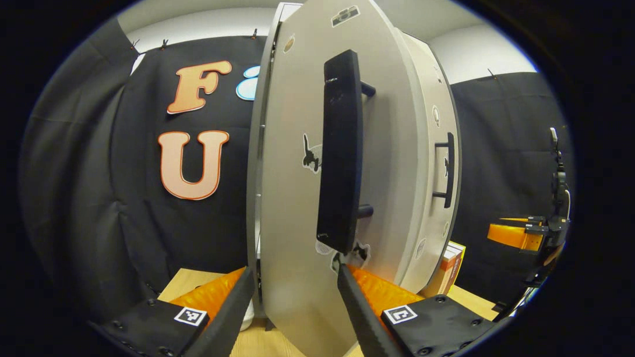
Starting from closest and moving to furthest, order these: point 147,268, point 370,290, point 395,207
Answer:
point 370,290, point 395,207, point 147,268

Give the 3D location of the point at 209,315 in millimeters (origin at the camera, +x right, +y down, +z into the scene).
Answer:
(-55, 84, 60)

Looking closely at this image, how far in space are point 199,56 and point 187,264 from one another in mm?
1208

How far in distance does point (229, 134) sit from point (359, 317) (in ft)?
2.439

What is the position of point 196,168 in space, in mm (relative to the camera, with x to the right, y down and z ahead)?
(-477, -52, 628)

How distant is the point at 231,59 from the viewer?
0.664 meters

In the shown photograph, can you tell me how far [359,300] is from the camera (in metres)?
0.090

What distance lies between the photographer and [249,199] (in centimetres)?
31.3

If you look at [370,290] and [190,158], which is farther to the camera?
[190,158]

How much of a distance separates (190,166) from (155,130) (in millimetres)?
278

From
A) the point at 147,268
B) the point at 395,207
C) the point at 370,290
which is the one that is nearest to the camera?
the point at 370,290

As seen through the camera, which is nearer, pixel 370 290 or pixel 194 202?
pixel 370 290

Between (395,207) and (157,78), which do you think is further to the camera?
(157,78)

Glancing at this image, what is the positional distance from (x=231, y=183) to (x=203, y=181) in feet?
0.398

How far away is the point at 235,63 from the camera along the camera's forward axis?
668 millimetres

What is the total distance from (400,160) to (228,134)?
2.254ft

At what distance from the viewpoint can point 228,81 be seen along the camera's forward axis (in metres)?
0.654

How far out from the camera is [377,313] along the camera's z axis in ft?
0.241

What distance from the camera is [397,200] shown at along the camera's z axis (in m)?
0.133

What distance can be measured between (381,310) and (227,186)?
0.717 m

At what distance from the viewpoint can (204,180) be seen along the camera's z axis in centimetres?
64.1

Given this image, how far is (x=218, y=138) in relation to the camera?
0.643m

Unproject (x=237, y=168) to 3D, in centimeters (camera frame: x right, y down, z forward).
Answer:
(-30.7, -4.8, 67.6)
